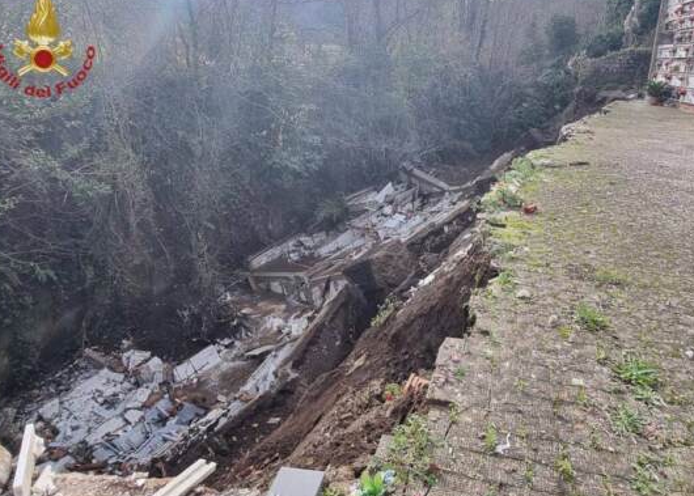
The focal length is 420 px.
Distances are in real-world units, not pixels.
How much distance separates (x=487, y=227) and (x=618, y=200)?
1.71 m

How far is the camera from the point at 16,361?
19.8 feet

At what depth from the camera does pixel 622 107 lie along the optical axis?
1120 cm

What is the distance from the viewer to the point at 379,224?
965cm

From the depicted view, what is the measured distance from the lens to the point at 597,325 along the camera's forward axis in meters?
2.32

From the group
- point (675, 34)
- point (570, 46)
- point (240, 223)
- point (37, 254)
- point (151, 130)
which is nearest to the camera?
point (37, 254)

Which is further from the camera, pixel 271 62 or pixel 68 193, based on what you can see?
pixel 271 62

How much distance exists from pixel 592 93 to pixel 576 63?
5.89 feet

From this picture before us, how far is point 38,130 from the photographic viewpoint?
19.1ft

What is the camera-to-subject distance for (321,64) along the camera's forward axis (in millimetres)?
10975

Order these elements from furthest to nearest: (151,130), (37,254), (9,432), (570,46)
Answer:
1. (570,46)
2. (151,130)
3. (37,254)
4. (9,432)

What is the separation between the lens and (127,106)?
7.24 metres

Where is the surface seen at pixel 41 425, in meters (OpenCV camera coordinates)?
(-3.80, 2.21, 5.39)

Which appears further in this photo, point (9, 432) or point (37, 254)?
point (37, 254)

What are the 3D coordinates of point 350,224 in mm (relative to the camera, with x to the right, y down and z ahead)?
(88, -556, 9846)

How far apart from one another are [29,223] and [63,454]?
3.37 metres

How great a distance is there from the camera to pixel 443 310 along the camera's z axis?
3241 millimetres

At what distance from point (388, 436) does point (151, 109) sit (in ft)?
25.3

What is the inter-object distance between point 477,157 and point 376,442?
13.1 meters

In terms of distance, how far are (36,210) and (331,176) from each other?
6.35 metres

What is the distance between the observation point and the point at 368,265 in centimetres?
688

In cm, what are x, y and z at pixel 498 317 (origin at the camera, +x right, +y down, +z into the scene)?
(88, 40, 243)
